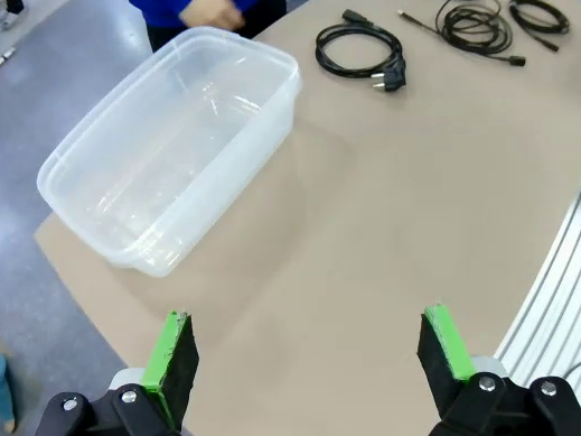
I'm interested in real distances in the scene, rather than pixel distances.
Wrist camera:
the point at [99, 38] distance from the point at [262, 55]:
91.3 inches
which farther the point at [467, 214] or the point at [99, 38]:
the point at [99, 38]
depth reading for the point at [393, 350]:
16.7 inches
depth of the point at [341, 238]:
19.4 inches
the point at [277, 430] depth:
15.5 inches
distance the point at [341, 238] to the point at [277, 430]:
9.4 inches
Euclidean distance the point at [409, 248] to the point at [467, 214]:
3.7 inches
